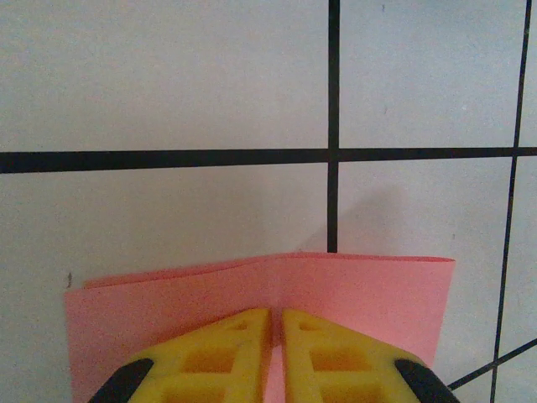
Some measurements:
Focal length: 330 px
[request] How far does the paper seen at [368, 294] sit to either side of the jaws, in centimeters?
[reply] 3cm to the right
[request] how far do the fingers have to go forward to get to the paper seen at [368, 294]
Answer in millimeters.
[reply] 12mm
